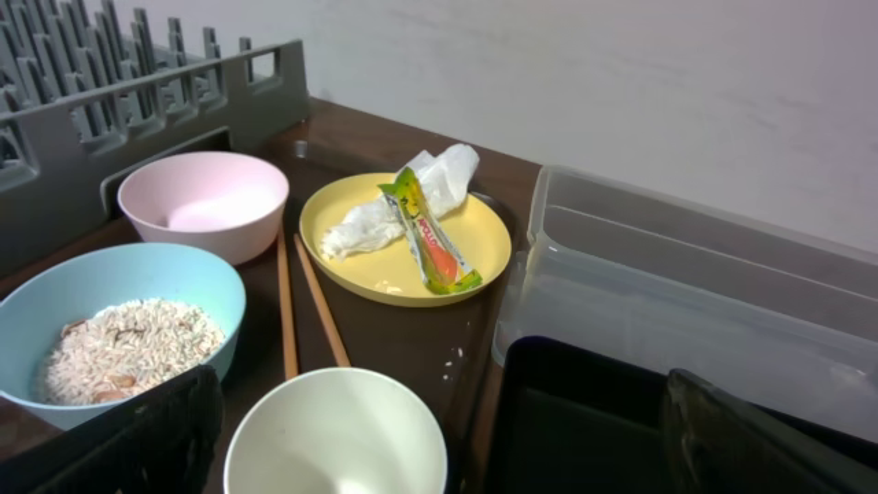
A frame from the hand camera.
Prompt: the depth at the cup at pixel (336, 439), in cm?
Response: 21.4 centimeters or so.

Prompt: gripper to the cup at pixel (336, 439): go left or go right?
Response: Easy: left.

Prompt: distance gripper fingertips→the black tray at pixel (590, 426), in cm?
Response: Around 22.9 centimeters to the black tray at pixel (590, 426).

